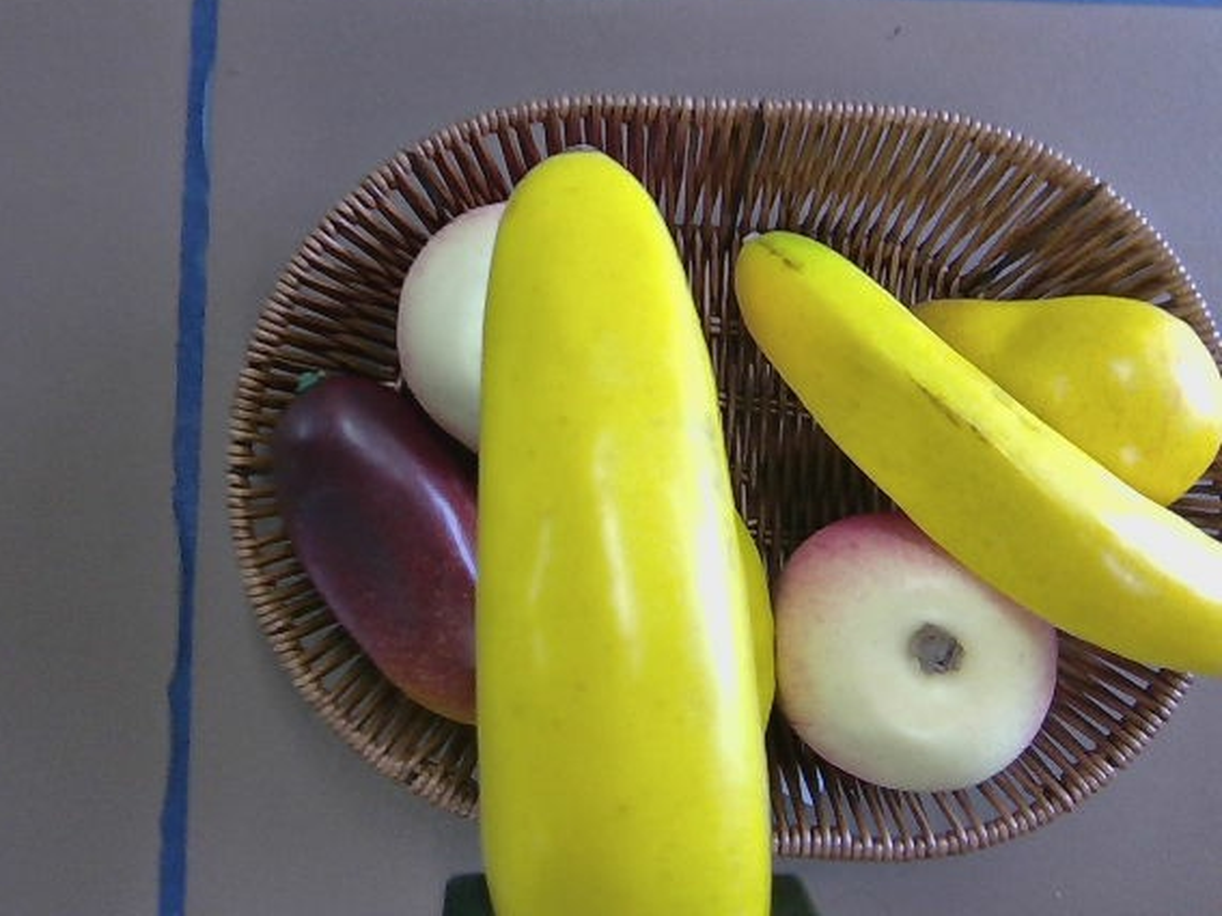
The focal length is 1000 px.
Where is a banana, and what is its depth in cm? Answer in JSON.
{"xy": [1022, 507], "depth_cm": 25.3}
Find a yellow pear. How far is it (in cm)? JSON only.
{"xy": [1115, 371], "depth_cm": 27.1}
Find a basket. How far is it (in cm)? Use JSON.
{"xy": [942, 203], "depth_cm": 32.5}
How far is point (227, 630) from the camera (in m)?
0.36
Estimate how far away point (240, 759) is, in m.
0.36
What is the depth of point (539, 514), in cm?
13.2
